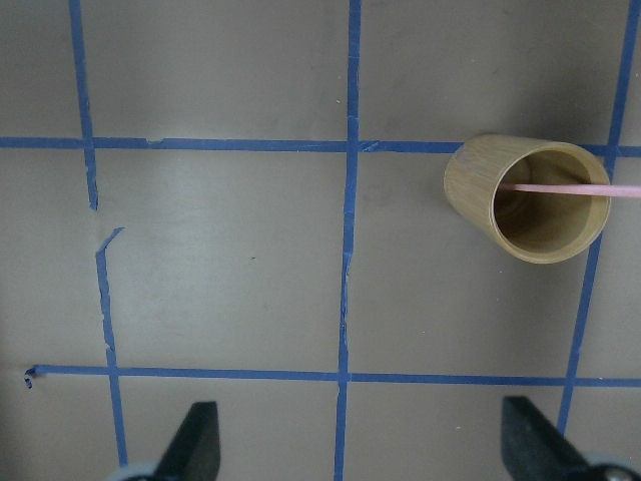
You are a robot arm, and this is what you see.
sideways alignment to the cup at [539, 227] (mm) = right: 159
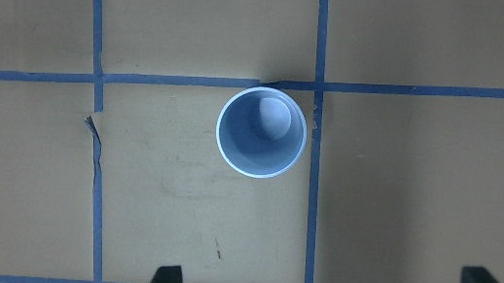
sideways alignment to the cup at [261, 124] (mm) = left: 38
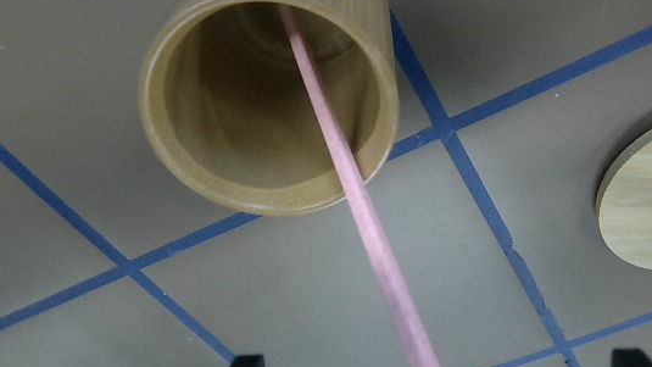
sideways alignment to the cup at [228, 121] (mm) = left: 77
